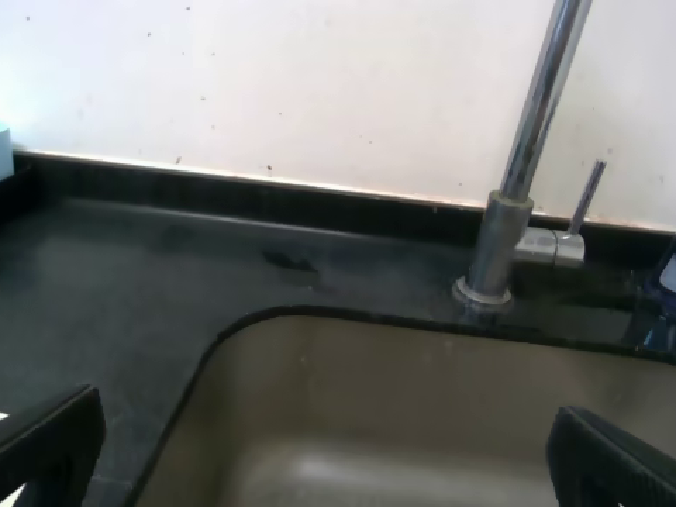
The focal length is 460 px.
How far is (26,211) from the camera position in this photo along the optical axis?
473 millimetres

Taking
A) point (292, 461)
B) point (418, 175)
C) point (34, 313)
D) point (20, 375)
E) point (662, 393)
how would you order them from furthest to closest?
1. point (418, 175)
2. point (292, 461)
3. point (662, 393)
4. point (34, 313)
5. point (20, 375)

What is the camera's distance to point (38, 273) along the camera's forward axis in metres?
0.385

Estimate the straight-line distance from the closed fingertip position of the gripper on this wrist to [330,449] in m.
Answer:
0.390

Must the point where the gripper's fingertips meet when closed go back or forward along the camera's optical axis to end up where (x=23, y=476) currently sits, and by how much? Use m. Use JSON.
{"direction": "back", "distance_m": 0.027}

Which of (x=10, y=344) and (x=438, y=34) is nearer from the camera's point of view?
(x=10, y=344)

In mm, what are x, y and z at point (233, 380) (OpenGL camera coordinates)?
(-84, -103, -368)

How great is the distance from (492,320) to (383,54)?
265 millimetres

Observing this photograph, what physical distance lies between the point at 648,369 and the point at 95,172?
22.13 inches

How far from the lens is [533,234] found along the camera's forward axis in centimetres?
39.9

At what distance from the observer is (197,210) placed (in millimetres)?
501

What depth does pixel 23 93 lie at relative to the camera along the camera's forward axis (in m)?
0.474

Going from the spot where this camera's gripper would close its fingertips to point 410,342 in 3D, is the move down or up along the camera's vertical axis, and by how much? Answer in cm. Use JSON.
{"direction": "down", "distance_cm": 4.1}

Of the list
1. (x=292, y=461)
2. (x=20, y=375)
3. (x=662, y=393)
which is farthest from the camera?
(x=292, y=461)

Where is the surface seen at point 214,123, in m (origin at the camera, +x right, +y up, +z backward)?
(-0.128, 0.135, -0.477)

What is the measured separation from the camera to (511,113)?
1.494 ft

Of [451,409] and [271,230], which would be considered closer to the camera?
[451,409]

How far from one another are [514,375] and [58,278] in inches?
15.75

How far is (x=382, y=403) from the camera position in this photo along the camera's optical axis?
16.86 inches

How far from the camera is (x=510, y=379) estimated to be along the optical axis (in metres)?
0.406

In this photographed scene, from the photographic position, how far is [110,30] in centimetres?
44.2

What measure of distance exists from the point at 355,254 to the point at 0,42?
0.416 meters

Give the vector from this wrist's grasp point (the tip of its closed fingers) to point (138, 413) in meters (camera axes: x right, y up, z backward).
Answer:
(-0.117, -0.060, -0.175)

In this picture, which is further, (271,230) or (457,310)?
(271,230)

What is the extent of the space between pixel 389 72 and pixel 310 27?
0.279ft

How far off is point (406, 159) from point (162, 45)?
267 mm

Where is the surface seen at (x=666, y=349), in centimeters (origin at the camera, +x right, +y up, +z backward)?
(27.2, -8.0, -38.5)
